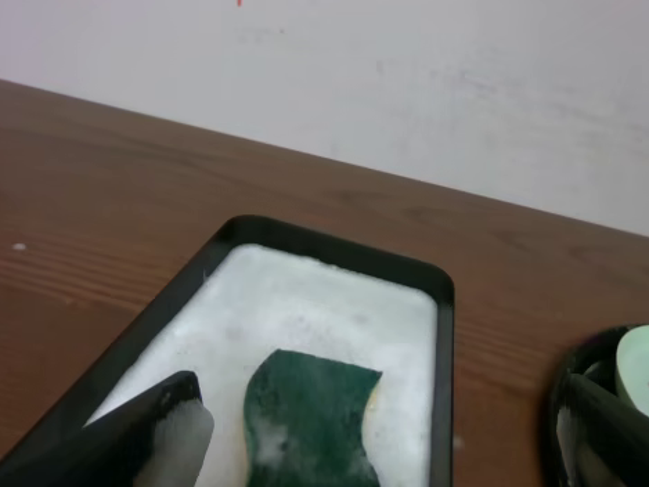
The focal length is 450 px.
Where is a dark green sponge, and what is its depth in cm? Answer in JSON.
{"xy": [307, 396], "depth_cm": 24.6}
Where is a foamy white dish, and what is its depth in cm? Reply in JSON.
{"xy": [280, 300], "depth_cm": 32.7}
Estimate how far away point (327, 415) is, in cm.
23.9
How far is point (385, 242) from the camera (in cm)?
45.9
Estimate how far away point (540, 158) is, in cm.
56.9
